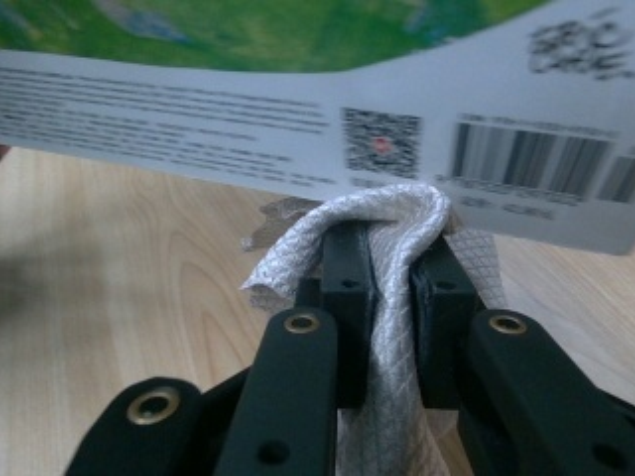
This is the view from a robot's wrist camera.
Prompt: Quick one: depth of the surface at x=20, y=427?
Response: 200 mm

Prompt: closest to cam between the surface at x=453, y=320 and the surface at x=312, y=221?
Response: The surface at x=453, y=320

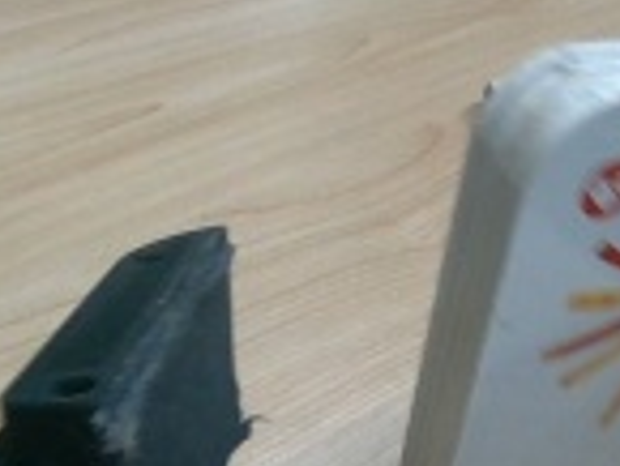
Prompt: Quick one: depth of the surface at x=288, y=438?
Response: 211 mm

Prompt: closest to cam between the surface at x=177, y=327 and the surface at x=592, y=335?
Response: The surface at x=177, y=327

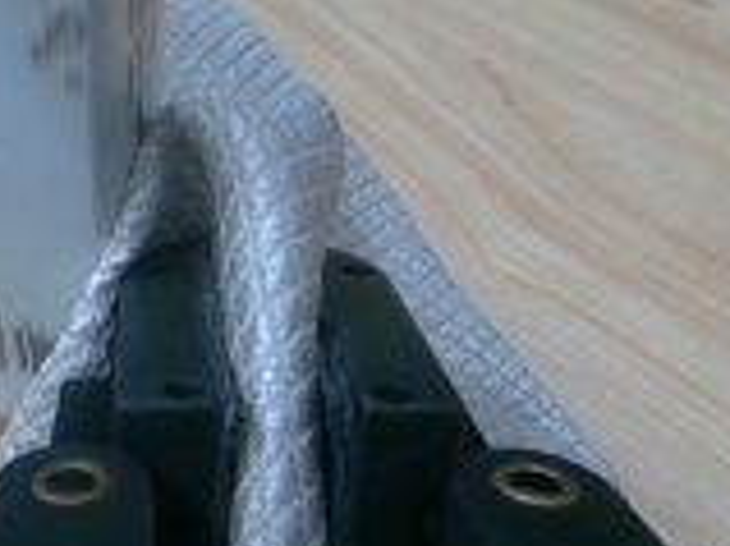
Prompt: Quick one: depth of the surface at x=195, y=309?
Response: 87 mm

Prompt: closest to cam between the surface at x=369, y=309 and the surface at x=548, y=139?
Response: The surface at x=369, y=309

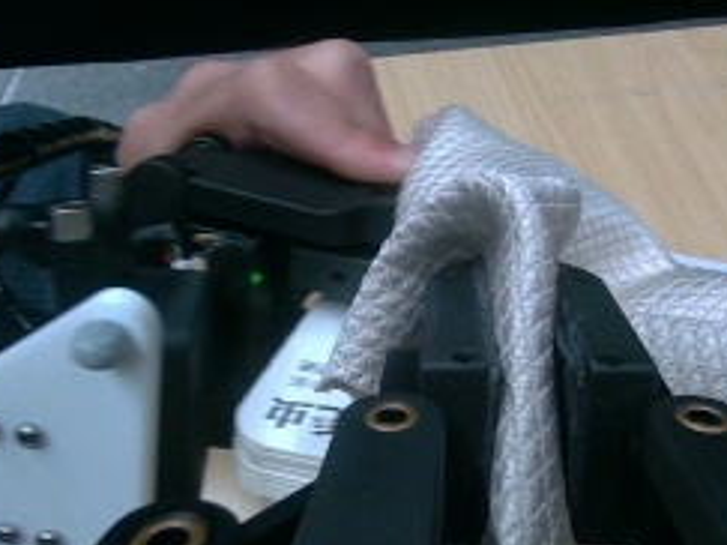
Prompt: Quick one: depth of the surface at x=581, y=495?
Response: 74 mm

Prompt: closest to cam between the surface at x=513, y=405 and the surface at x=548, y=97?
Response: The surface at x=513, y=405

